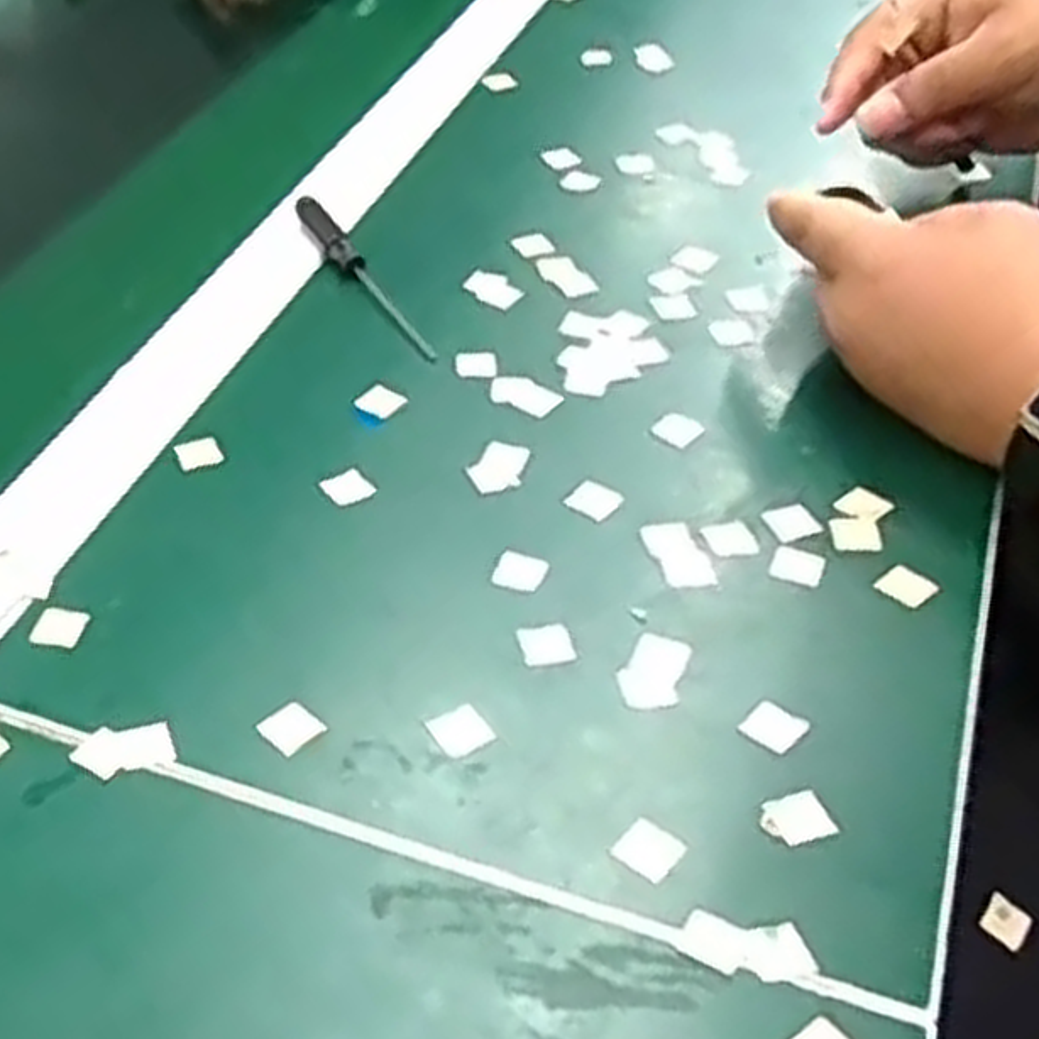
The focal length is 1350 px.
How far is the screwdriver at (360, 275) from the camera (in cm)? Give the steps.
Opposite edges: (304, 195), (426, 362)
Physical span parallel to the image plane ≈ 9.2 cm
Span in the image = sqrt((426 - 304)^2 + (362 - 195)^2) = 207 px
Depth = focal length * physical span / span in the image = 1350 * 9.2 / 207 = 60.0 cm
